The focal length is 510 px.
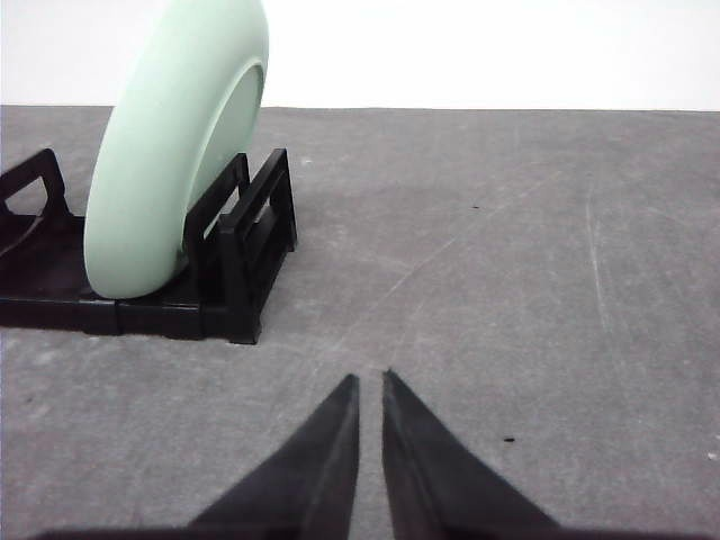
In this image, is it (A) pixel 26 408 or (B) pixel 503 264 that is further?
(B) pixel 503 264

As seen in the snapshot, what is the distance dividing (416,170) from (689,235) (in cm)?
24.4

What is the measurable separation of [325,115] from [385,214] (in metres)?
0.29

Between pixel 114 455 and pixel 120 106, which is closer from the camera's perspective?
pixel 120 106

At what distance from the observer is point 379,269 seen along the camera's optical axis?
369 mm

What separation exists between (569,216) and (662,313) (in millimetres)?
130

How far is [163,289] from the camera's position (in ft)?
0.99

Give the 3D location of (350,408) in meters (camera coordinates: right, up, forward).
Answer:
(-0.004, -0.029, 0.104)

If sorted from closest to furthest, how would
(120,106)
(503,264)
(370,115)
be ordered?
(120,106)
(503,264)
(370,115)

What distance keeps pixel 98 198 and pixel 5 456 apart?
0.13 meters

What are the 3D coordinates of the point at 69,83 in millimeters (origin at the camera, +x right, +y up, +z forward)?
(-415, 255, 706)

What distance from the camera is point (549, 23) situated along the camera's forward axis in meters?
0.62

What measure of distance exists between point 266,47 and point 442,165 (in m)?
0.27

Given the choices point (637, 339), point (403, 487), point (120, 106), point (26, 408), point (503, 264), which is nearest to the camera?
point (403, 487)

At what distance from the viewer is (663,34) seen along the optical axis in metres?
0.61

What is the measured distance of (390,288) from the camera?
34.8cm

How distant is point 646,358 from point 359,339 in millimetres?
164

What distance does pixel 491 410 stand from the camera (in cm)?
26.0

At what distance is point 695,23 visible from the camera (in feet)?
1.98

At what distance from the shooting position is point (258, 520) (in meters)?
0.07

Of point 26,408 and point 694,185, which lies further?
point 694,185

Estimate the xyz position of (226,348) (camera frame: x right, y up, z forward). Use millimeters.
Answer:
(-85, -47, 301)

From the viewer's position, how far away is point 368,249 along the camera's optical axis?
39.1 cm
